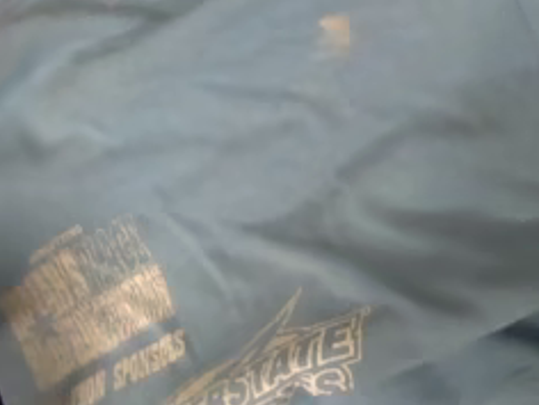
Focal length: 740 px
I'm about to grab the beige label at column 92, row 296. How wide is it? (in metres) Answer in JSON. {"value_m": 0.057}
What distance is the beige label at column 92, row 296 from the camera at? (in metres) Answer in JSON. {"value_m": 0.336}
